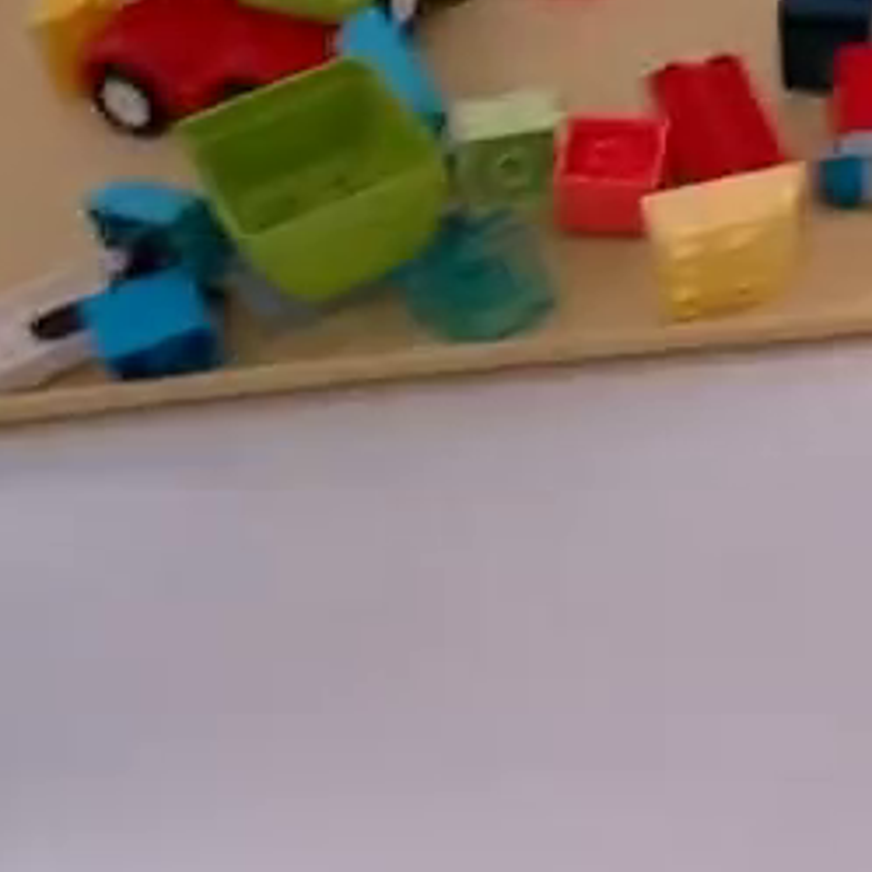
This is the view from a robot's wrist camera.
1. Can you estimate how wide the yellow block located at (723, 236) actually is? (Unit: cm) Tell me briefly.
Edge to edge, the yellow block located at (723, 236) spans 4.2 centimeters.
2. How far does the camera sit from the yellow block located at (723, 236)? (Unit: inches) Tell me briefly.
In this image, the depth of the yellow block located at (723, 236) is roughly 15.4 inches.
